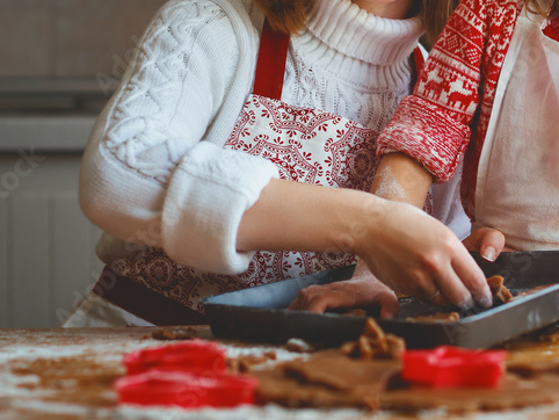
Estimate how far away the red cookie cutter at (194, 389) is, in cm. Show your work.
Edges: (114, 387), (256, 390)
Real span parallel to the image plane: about 10.7 cm
Span in the image = sqrt((256 - 114)^2 + (390 - 387)^2) = 142 px
Focal length: about 990 px
Depth = focal length * real span / span in the image = 990 * 10.7 / 142 = 74.6 cm
